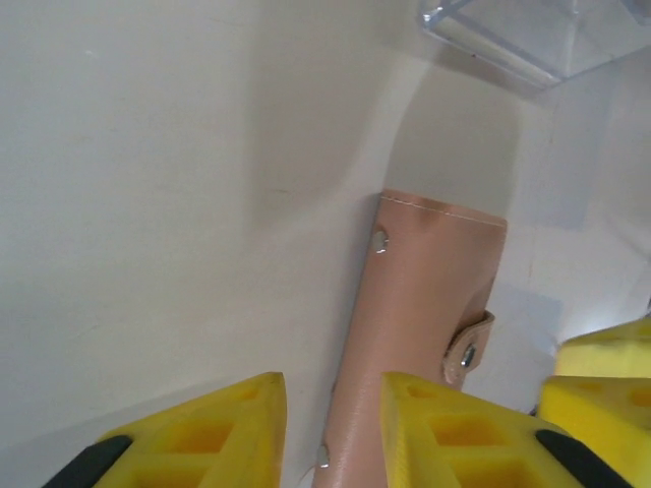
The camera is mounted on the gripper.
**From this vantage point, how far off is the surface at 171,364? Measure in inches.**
3.8 in

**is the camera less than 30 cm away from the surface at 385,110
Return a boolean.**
true

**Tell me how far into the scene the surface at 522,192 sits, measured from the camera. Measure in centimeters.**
20.0 cm

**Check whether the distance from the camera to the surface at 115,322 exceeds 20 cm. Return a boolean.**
false

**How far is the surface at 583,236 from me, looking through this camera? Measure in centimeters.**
28.2 cm

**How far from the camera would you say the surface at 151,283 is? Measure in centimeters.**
8.9 cm

